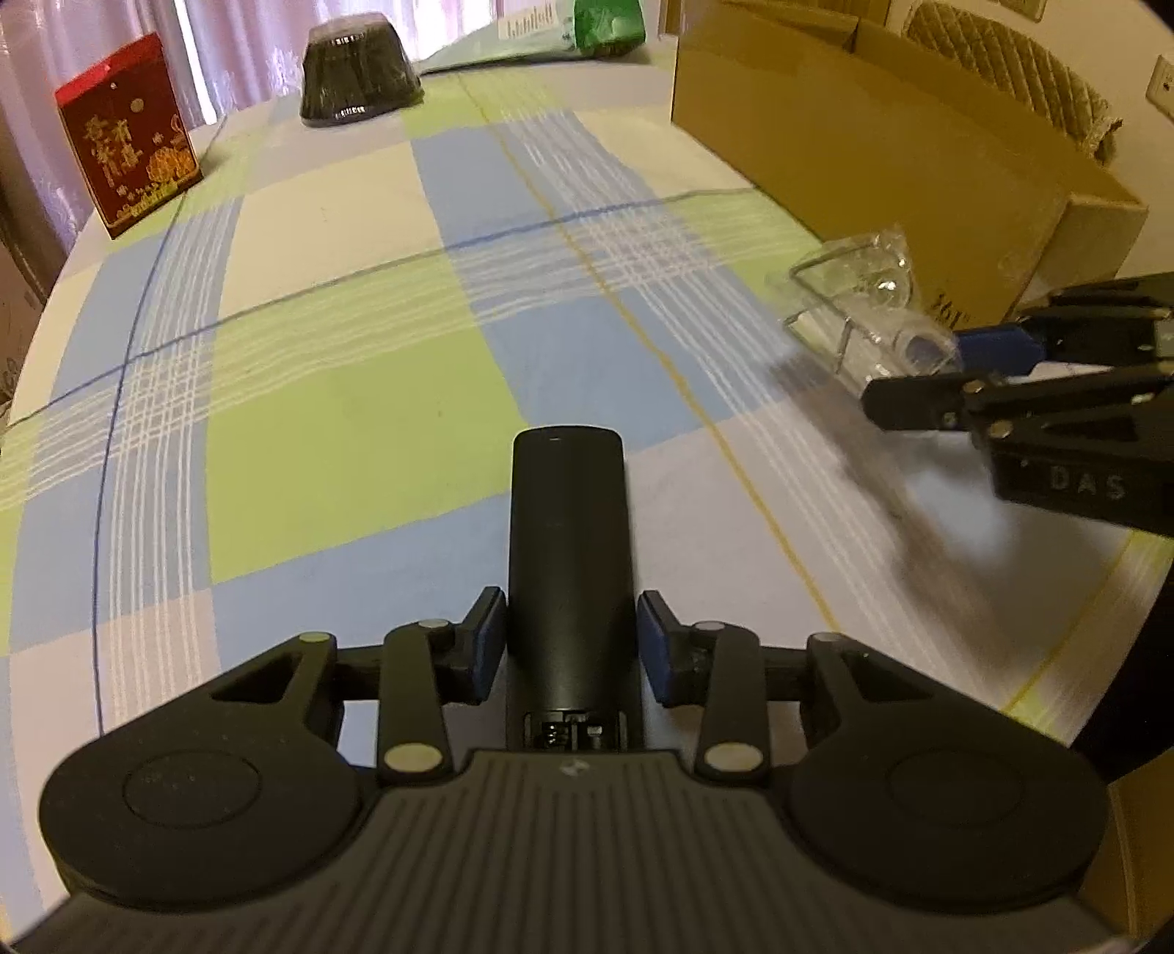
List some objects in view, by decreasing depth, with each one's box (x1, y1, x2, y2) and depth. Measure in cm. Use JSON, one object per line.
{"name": "green plastic bag", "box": [415, 0, 646, 75], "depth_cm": 47.3}
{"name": "brown cardboard box", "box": [672, 0, 1147, 328], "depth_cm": 23.8}

